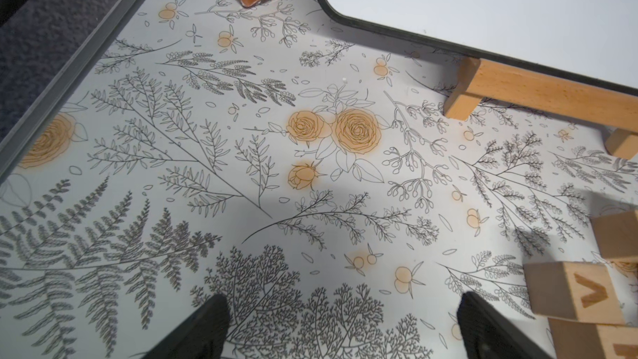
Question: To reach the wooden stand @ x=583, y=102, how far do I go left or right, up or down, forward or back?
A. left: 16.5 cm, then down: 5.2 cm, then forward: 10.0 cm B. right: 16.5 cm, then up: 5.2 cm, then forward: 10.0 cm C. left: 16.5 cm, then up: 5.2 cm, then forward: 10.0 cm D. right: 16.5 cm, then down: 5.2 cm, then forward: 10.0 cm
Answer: B

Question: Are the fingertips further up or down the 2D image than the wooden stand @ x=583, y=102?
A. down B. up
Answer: A

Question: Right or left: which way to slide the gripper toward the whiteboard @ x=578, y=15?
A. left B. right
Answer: B

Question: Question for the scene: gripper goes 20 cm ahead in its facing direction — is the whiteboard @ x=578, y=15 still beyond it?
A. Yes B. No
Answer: B

